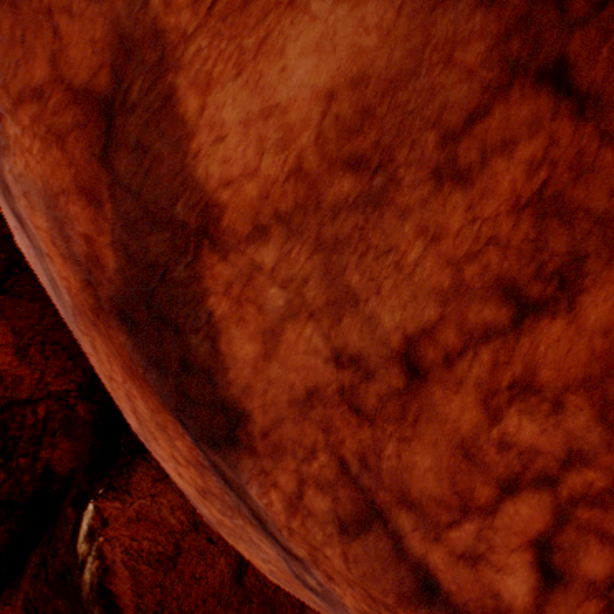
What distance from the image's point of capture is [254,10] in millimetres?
2636

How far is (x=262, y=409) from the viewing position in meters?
2.87

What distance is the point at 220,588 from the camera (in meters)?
9.91

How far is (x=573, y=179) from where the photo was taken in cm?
190

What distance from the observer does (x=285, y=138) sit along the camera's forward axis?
2.64 metres

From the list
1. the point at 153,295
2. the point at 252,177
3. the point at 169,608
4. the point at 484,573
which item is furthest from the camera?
the point at 169,608

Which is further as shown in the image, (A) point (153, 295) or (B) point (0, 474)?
(B) point (0, 474)

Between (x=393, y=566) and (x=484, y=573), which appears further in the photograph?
(x=393, y=566)

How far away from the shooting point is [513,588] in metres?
2.11

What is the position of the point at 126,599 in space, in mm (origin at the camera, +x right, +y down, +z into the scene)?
(-3062, 5106, 9993)

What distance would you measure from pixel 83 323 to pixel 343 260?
225 centimetres

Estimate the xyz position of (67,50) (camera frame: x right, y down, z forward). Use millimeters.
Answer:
(-1292, -1416, 3081)

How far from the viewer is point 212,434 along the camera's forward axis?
300 cm

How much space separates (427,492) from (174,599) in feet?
29.9

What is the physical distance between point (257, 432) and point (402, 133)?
1.71m

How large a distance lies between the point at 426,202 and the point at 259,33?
1.21 m

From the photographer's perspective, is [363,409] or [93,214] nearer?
[363,409]

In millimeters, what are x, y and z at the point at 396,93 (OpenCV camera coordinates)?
(441, -1039, 2501)

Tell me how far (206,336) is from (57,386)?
12.6 metres

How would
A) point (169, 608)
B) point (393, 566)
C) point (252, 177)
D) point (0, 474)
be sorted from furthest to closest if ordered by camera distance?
1. point (0, 474)
2. point (169, 608)
3. point (252, 177)
4. point (393, 566)

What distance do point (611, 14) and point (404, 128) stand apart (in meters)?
0.96

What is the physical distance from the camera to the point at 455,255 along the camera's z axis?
2209 millimetres

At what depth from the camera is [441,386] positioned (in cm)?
226
